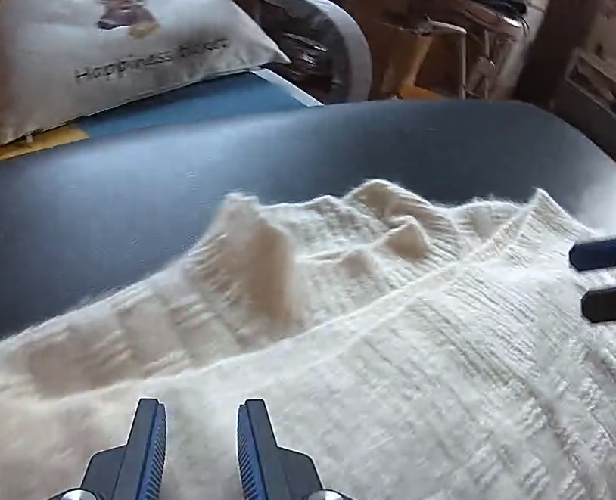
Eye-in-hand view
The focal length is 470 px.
As far as I can tell, the point at [145, 463] is 3 inches from the camera.
The depth of the point at [403, 69] is 50 inches.
Of the point at [153, 128] and the point at [489, 13], the shallower in depth is the point at [153, 128].
Depth-wise, of the point at [554, 83] and the point at [350, 398], the nearer is the point at [350, 398].
The camera depth at the point at [238, 16] is 31 inches.
